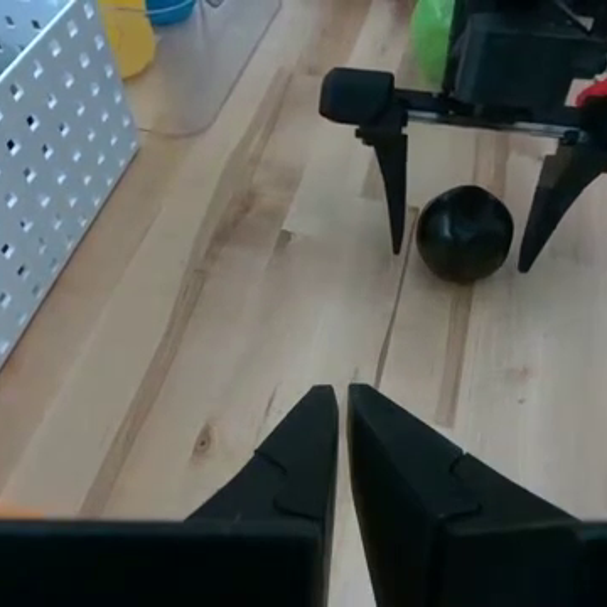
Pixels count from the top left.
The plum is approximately 5.5 centimetres in width.
